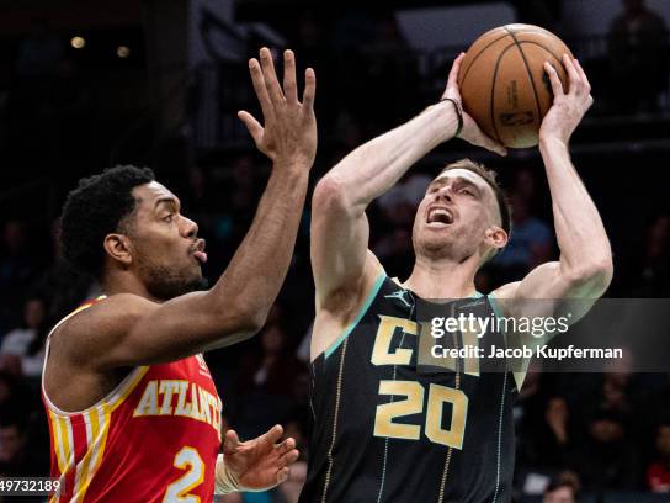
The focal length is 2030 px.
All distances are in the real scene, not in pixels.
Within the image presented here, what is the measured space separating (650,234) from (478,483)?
10.0 meters

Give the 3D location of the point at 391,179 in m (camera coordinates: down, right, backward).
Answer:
(-0.22, 0.17, -6.31)

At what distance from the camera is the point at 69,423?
597 centimetres

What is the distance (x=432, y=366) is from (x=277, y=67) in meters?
15.5

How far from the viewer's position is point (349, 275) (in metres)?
6.26

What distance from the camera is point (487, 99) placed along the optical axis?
6.98 metres

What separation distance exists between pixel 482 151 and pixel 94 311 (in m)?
14.2

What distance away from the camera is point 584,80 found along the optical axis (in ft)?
22.5

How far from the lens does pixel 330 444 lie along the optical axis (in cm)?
606

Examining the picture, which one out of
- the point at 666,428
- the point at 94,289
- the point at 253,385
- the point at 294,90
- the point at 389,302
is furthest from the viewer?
the point at 94,289

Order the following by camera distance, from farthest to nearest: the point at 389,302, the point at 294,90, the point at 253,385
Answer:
the point at 253,385, the point at 389,302, the point at 294,90

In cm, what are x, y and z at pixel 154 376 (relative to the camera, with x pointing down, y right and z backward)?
(37, -54, -608)

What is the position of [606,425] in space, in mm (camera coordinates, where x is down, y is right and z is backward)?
(1103, 1718, -12832)

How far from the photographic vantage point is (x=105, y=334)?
576 centimetres

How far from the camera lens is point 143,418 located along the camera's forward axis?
19.7 feet

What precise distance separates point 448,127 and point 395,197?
36.3 ft

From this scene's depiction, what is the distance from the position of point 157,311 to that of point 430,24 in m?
19.1

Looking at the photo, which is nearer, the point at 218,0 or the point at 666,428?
the point at 666,428

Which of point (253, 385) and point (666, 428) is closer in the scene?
point (666, 428)

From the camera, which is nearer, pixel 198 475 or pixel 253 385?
pixel 198 475

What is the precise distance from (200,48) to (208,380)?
17.5 meters

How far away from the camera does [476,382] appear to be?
20.3 ft

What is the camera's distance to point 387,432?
6.01m
